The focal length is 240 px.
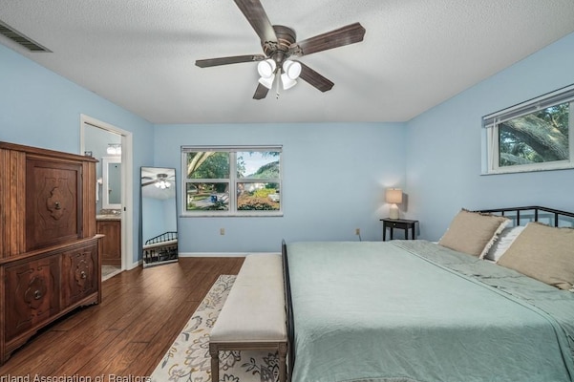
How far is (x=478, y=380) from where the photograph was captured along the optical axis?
116 cm

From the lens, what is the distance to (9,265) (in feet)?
5.68

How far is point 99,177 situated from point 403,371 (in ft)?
18.2

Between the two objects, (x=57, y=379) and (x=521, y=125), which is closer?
(x=57, y=379)

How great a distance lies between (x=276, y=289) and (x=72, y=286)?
2.08m

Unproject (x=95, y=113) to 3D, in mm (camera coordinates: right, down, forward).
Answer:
(-2544, -1039, 3091)

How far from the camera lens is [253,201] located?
472 cm

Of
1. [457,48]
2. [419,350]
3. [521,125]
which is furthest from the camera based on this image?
[521,125]

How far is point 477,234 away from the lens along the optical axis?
7.65 feet

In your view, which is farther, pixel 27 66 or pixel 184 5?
pixel 27 66

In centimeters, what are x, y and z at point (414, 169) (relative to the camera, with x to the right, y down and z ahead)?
(231, -40, 434)

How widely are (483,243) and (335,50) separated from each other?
7.35 ft

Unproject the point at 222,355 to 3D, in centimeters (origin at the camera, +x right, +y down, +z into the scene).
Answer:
(-50, 126, 183)

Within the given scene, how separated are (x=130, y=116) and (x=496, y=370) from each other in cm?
488

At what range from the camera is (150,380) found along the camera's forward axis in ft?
5.30

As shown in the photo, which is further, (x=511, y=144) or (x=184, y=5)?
(x=511, y=144)

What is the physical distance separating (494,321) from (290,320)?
1037 mm

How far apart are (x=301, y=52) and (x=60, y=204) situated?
100 inches

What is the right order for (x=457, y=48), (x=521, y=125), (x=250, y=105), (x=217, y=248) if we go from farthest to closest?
(x=217, y=248)
(x=250, y=105)
(x=521, y=125)
(x=457, y=48)

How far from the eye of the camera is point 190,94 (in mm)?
3088

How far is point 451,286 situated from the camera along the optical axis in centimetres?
160

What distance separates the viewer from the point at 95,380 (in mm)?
1608

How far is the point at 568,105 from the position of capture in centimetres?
211
